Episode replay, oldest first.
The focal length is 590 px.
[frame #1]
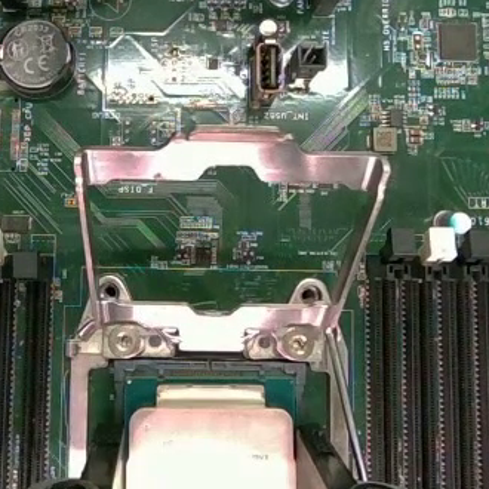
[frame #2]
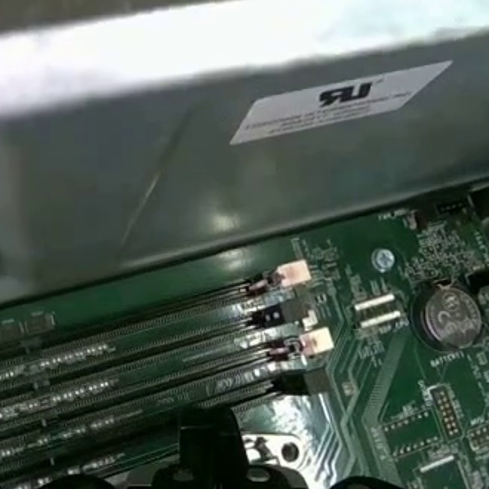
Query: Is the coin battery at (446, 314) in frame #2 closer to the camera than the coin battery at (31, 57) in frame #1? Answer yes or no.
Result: No.
